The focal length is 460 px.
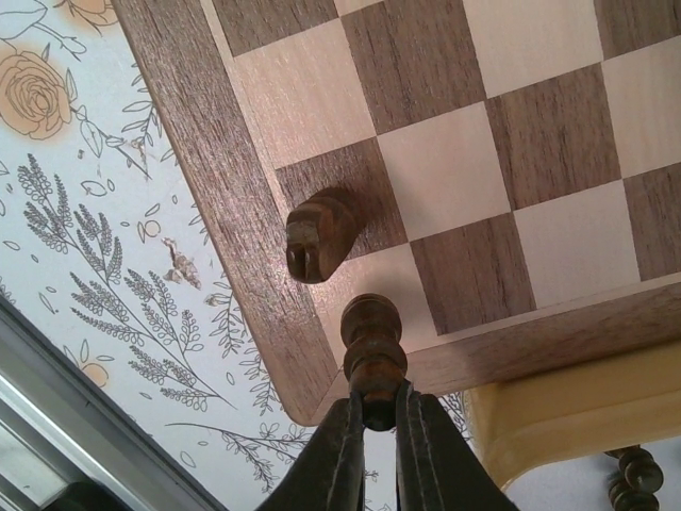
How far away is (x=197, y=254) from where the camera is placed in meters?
0.17

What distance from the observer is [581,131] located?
0.375ft

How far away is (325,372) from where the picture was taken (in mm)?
145

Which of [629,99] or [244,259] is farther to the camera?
[244,259]

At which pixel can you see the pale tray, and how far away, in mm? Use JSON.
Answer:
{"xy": [618, 399], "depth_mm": 117}

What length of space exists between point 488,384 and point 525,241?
48 millimetres

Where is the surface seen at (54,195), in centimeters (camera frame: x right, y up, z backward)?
(-9.9, 2.1, -16.7)

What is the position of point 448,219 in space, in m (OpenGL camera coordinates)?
(0.030, 0.010, -0.126)

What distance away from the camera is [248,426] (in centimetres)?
18.5

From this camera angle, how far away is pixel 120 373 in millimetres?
186

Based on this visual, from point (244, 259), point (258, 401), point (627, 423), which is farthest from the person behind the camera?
point (258, 401)

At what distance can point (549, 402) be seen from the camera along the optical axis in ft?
0.41

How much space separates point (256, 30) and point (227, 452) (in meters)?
0.16

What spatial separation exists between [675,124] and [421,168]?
0.07 meters

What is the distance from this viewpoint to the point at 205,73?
125 mm

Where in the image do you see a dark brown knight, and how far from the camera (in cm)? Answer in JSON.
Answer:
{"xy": [322, 233], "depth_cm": 9.6}

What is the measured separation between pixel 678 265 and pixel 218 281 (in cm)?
14.7

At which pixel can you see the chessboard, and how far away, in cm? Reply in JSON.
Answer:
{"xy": [197, 160], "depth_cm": 13.2}

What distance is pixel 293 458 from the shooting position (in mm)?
187

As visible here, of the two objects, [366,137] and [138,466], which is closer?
[366,137]
